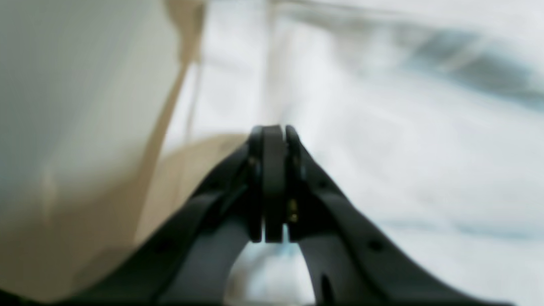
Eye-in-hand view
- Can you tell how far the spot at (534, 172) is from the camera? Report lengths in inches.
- 5.0 inches
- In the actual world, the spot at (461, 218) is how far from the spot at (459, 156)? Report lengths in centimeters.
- 3.1 centimeters
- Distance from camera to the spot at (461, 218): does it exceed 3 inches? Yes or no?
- Yes
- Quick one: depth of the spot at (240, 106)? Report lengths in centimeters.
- 14.8 centimeters
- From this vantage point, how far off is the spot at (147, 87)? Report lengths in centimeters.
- 15.0 centimeters
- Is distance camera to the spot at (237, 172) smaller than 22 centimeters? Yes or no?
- Yes
